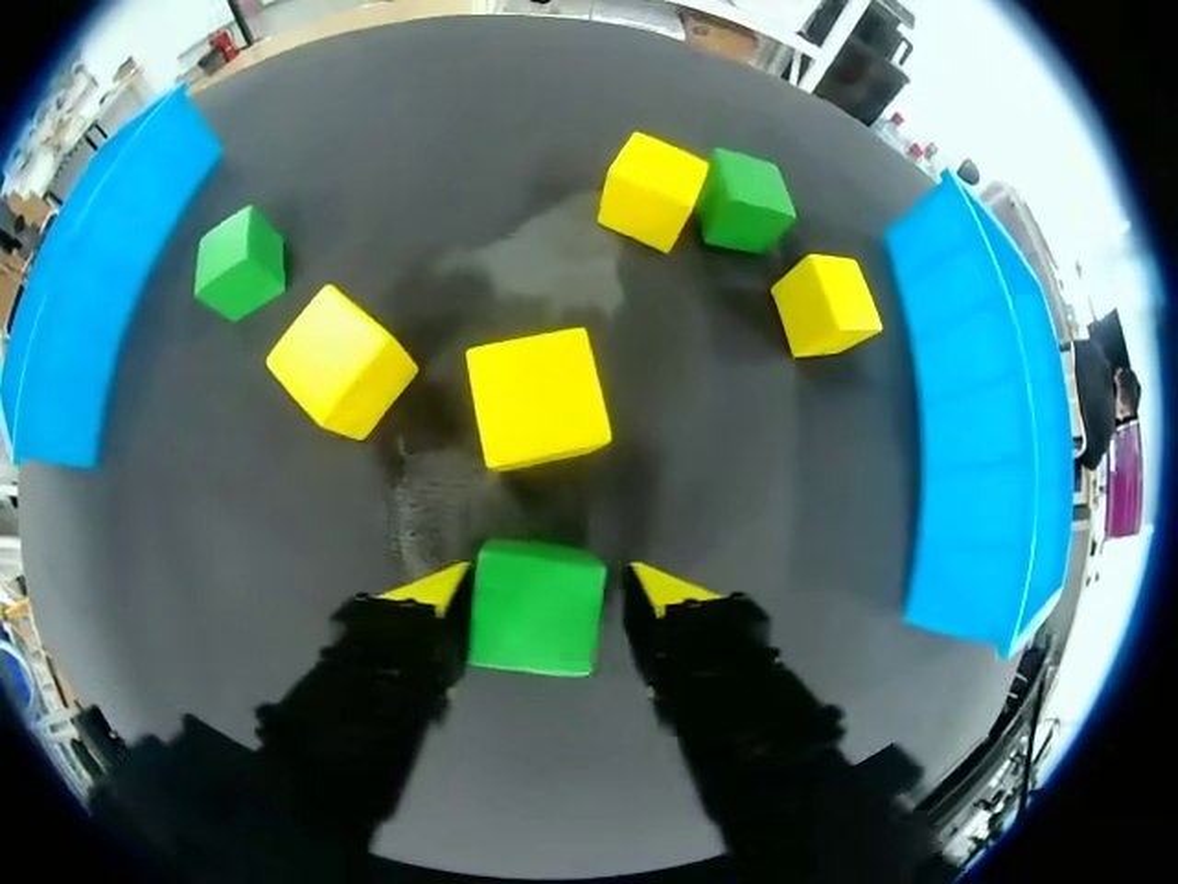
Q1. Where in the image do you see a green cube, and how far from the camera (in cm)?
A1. (538, 610), 8.6 centimeters

